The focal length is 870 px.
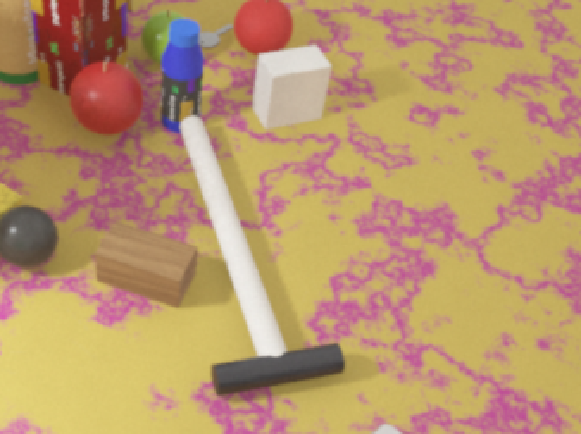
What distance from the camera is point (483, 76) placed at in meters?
1.080

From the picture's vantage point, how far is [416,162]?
37.60 inches

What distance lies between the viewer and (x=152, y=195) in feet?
2.852

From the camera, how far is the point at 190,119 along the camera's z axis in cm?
91.8

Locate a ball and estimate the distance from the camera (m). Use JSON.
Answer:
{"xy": [26, 236], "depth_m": 0.746}

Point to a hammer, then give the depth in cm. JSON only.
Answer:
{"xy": [250, 291], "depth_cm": 76.7}

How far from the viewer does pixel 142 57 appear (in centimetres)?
102.3

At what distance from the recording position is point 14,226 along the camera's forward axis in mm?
746

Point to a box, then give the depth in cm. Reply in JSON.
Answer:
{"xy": [290, 86], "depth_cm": 93.1}
